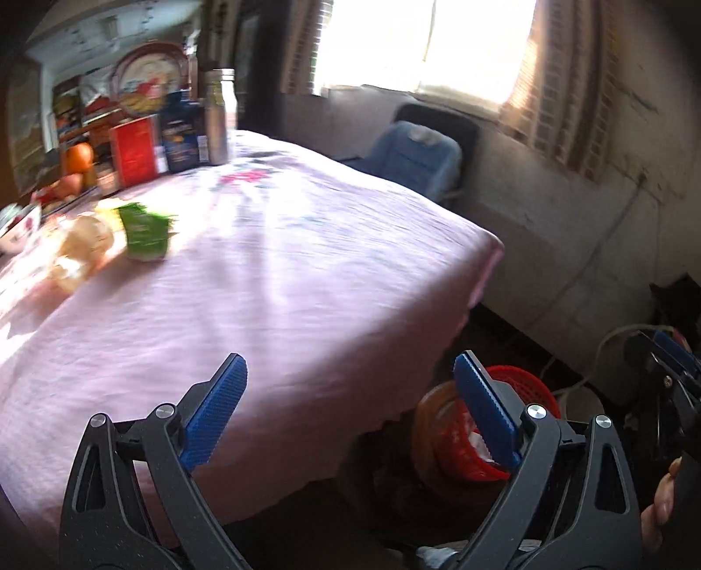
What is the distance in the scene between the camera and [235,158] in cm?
52.1

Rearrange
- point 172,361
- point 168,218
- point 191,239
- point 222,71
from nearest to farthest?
point 172,361 → point 168,218 → point 191,239 → point 222,71

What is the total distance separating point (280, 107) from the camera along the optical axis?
1613 millimetres

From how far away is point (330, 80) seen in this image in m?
1.216

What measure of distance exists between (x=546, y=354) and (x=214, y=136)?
1472 mm

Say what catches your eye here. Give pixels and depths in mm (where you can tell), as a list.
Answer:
- green wrapper (147,235): 219 mm
- steel bottle (219,119): 439 mm
- crumpled tan wrapper (83,246)
- basket (537,388): 375 mm
- pink-clothed table (285,285): 220 mm

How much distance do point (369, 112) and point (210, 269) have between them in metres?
1.291

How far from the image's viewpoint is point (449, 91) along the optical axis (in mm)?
867

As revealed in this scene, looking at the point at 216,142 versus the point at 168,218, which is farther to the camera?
the point at 216,142

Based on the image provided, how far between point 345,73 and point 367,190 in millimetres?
1249

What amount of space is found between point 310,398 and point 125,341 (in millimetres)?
158

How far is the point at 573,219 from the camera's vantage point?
724mm

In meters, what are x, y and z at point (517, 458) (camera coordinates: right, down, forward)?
(0.048, 0.051, 0.054)

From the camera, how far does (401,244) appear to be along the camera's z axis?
28.3 centimetres

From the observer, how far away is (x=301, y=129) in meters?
1.583

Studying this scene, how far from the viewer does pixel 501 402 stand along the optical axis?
0.073 metres

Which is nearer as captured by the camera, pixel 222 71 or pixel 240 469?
pixel 240 469

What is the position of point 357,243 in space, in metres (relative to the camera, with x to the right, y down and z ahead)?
(0.006, -0.039, 0.280)
